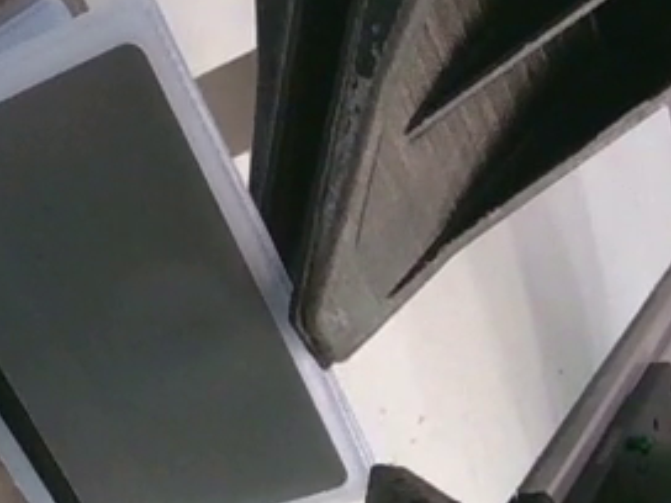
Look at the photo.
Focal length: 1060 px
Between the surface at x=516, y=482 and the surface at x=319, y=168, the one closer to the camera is the surface at x=319, y=168.
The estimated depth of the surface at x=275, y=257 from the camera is 17 cm.
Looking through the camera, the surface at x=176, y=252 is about 16 cm away.
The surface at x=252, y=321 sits 17 cm from the camera.
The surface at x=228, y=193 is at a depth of 16 cm.
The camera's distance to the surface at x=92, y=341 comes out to 17 cm.
